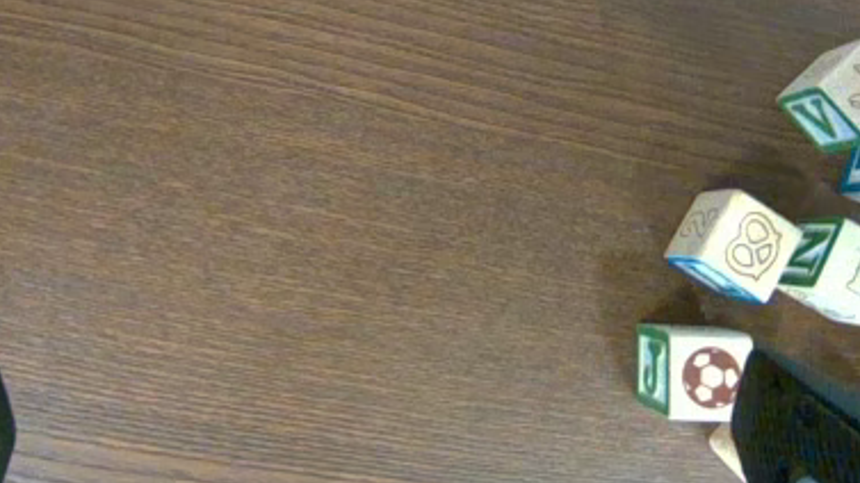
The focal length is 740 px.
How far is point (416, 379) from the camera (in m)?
0.28
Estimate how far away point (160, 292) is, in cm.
28.3
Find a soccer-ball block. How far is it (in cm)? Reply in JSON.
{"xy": [687, 356], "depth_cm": 26.0}
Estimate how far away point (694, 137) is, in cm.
30.3
